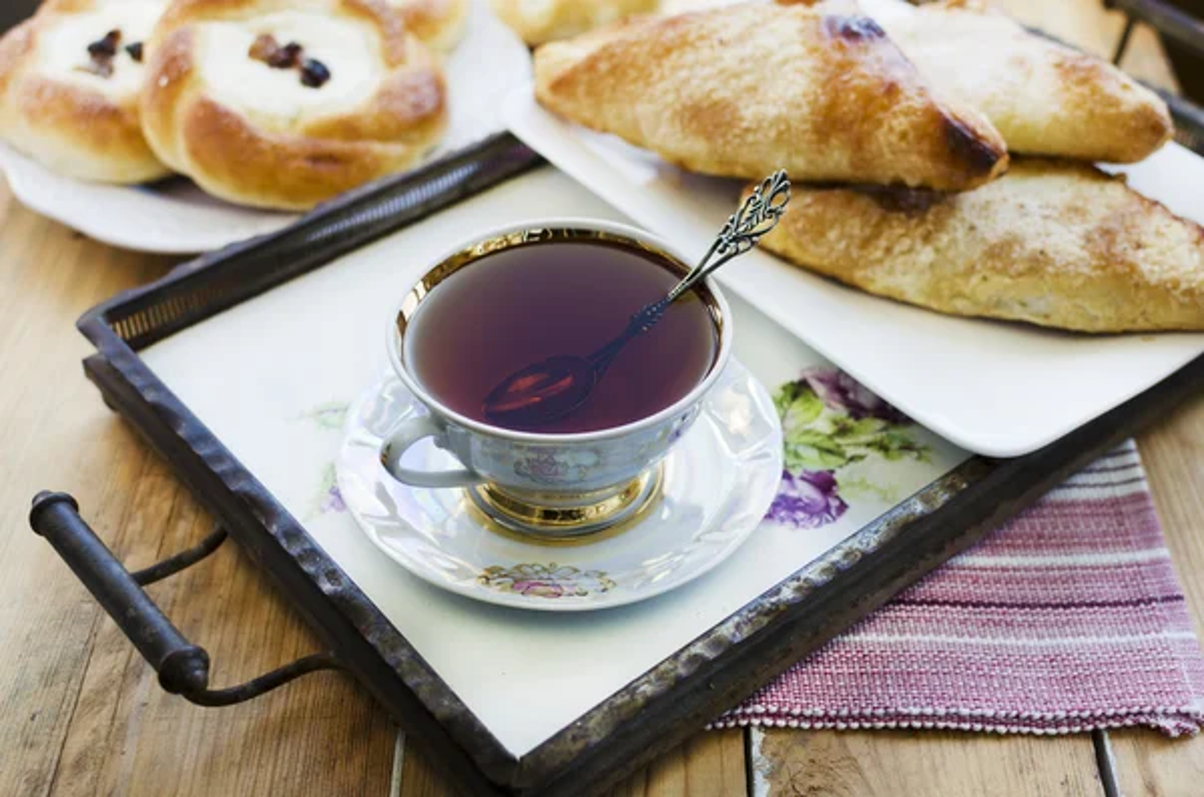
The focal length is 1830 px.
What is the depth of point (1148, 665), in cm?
58.0
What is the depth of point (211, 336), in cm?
67.3
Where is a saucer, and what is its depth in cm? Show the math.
Location: (598, 563)
Edges: (358, 522), (771, 498)
Span in pixels = sqrt((771 - 358)^2 + (522 - 498)^2) = 414 px
Real span: about 13.2 cm
Distance = focal length * real span / span in pixels = 1830 * 13.2 / 414 = 58.3 cm
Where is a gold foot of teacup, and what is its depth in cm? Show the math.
Location: (568, 508)
Edges: (478, 508), (655, 502)
Span in pixels = sqrt((655 - 478)^2 + (508 - 502)^2) = 177 px
Real span: about 5.6 cm
Distance = focal length * real span / span in pixels = 1830 * 5.6 / 177 = 57.9 cm
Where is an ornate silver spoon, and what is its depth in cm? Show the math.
Location: (584, 372)
Edges: (500, 424), (789, 191)
Span in pixels = sqrt((789 - 500)^2 + (424 - 191)^2) = 371 px
Real span: about 11.5 cm
Distance = focal length * real span / span in pixels = 1830 * 11.5 / 371 = 56.7 cm
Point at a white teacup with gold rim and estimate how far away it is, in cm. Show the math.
Location: (538, 328)
Edges: (386, 464), (715, 284)
Span in pixels = sqrt((715 - 386)^2 + (464 - 284)^2) = 375 px
Real span: about 11.7 cm
Distance = focal length * real span / span in pixels = 1830 * 11.7 / 375 = 57.1 cm
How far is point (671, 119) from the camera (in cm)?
71.6
